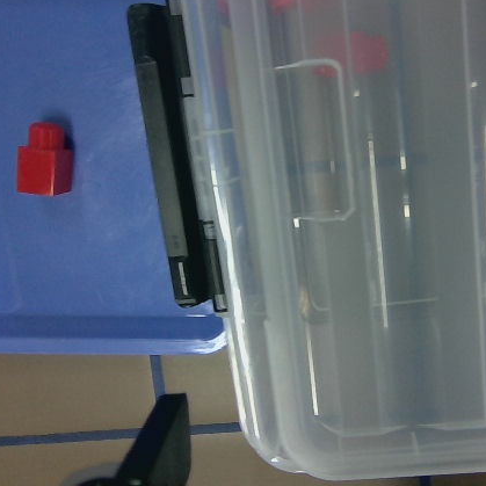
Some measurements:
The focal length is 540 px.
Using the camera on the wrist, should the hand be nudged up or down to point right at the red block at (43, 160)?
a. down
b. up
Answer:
b
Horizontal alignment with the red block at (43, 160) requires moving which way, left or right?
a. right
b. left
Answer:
b
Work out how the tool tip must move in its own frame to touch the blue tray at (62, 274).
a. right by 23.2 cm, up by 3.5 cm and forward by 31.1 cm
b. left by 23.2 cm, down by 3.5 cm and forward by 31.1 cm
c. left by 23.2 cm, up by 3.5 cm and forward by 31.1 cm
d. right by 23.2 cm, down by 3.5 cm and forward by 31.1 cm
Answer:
b
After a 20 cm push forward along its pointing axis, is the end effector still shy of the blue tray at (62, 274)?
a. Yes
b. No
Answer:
a
